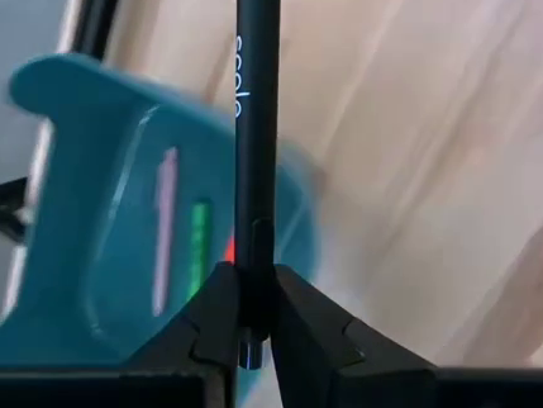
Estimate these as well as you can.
Horizontally, the pink pen at pixel (167, 167) is offset from the gripper to the left.
Measured from the fingertips, the green pen at pixel (199, 247) is 22.1 centimetres away.
Straight-line range from the fingertips to the teal bin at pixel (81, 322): 31.8 centimetres.
